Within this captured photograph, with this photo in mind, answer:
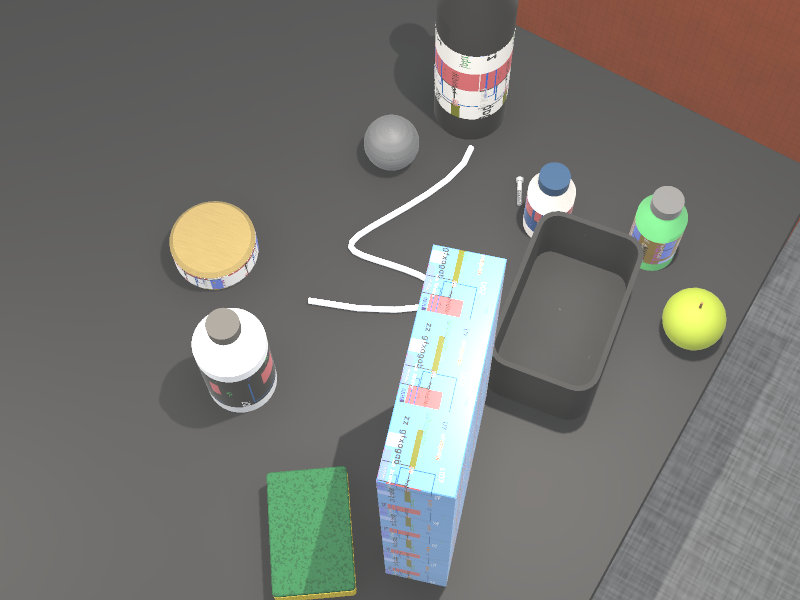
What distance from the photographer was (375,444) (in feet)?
3.952

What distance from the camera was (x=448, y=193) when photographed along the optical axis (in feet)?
4.306

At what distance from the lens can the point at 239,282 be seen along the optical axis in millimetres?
1274

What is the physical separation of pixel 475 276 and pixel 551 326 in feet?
1.070

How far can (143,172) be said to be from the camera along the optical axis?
1.327 metres

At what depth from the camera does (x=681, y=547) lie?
1.824m

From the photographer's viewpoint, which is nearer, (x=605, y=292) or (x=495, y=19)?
(x=495, y=19)

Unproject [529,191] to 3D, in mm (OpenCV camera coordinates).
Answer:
(125, -105, 1235)

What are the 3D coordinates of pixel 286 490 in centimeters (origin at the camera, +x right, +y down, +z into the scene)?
(-10.3, 17.3, 115.8)

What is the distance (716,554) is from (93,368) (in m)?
0.993

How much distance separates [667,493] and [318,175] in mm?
823

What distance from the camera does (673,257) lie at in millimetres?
1280

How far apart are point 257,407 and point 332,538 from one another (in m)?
0.155

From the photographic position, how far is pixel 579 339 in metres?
1.242

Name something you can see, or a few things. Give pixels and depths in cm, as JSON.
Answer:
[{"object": "sponge", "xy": [310, 534], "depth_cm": 114.1}, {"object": "box", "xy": [438, 413], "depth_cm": 89.6}]

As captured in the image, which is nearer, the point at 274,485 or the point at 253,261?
the point at 274,485

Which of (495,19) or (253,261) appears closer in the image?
(495,19)

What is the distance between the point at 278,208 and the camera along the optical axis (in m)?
1.308
